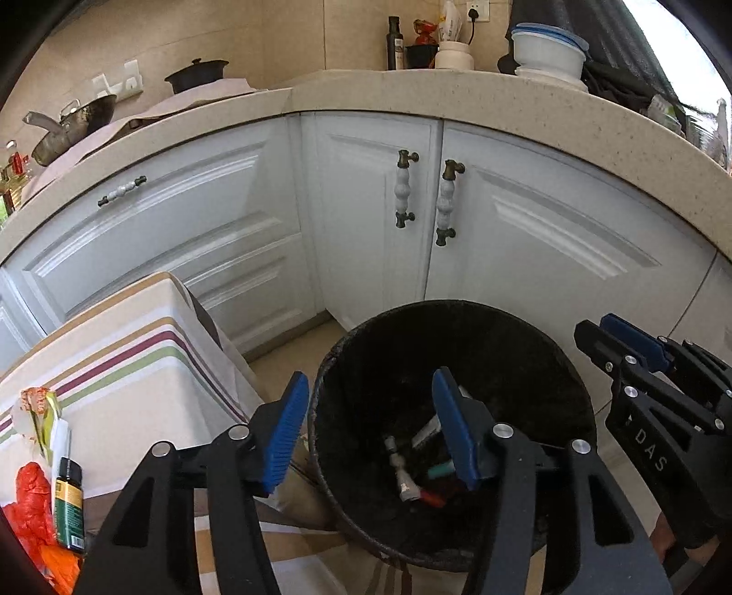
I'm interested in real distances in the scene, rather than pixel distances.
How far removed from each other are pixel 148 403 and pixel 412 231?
40.6 centimetres

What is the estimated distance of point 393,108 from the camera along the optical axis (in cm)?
30.3

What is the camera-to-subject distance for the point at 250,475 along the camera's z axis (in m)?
0.060

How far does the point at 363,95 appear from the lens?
325 millimetres

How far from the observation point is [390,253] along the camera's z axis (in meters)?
0.502

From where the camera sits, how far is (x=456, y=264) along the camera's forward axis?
0.387 m

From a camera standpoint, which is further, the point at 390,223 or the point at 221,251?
the point at 221,251

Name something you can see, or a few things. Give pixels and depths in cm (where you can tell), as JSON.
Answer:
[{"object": "green label", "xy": [67, 508]}, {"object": "black trash bin", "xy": [457, 347], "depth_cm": 33.0}, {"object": "yellow packet", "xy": [39, 407]}, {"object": "orange wrapper", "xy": [32, 503]}, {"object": "table", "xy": [123, 366]}]

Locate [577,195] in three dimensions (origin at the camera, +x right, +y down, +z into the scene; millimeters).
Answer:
(201, -108, 201)

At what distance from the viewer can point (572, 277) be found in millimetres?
246

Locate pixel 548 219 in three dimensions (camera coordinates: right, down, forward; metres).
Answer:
(0.190, -0.094, 0.244)

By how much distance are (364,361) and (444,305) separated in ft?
0.354

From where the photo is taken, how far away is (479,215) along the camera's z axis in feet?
1.040

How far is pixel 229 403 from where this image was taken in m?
0.267

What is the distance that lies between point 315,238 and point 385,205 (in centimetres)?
33.8

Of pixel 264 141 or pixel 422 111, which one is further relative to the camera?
pixel 264 141

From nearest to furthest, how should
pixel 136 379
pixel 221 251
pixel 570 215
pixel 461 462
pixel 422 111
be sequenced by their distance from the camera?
pixel 461 462 → pixel 136 379 → pixel 570 215 → pixel 422 111 → pixel 221 251

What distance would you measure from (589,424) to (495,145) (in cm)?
30.5
